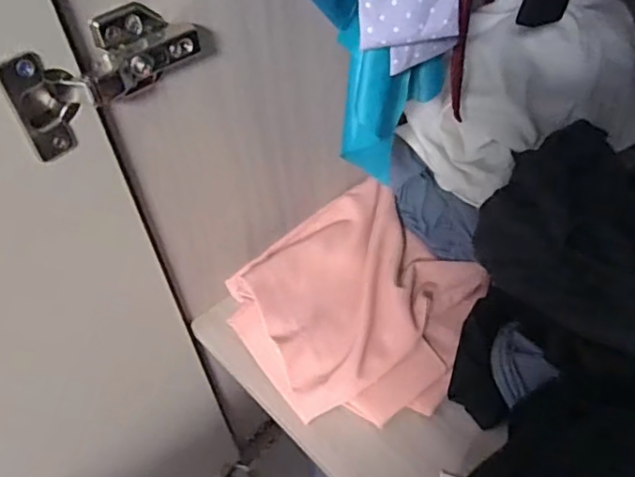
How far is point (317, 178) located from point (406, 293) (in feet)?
0.448

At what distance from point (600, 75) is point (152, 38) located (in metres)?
0.409

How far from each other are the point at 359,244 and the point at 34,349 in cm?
30.0

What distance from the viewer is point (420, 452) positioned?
1.477ft

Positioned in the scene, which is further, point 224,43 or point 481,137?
point 481,137

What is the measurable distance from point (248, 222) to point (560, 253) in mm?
261

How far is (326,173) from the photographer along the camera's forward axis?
562 mm

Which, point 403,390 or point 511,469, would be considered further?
point 403,390

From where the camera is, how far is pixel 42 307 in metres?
0.539

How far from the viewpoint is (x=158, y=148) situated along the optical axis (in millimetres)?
418

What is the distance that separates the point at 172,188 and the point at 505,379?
29.4 centimetres

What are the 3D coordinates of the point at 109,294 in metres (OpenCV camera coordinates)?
(-0.197, 0.053, 0.581)

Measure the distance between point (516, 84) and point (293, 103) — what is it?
0.645ft

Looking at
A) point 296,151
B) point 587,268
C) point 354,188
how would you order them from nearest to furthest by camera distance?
point 587,268, point 296,151, point 354,188

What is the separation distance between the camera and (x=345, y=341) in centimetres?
49.4

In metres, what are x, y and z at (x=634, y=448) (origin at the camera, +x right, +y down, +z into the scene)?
(0.207, 0.137, 0.376)

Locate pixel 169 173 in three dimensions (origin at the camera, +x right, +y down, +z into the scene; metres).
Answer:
(-0.106, -0.047, 0.437)

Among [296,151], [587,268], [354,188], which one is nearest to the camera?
[587,268]

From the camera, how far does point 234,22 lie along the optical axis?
1.300 feet

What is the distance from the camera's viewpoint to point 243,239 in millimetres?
538

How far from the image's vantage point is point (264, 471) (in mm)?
1116

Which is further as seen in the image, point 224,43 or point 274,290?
point 274,290

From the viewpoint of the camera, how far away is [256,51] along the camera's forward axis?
0.423 metres
